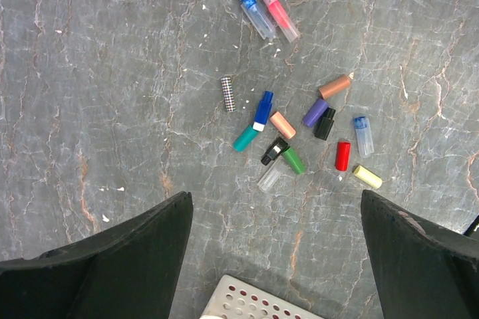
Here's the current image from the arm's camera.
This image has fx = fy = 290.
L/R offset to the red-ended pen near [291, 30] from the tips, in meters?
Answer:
0.015 meters right
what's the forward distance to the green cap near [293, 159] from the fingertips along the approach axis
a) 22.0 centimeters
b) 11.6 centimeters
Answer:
b
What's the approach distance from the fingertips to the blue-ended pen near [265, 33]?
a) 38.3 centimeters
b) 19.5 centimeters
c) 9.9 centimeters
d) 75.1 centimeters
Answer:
b
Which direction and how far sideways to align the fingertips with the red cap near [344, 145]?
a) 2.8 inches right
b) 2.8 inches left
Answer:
a
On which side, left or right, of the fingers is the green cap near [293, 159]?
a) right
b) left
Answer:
a
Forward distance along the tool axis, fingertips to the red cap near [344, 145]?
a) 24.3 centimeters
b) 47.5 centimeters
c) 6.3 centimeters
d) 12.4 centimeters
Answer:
d
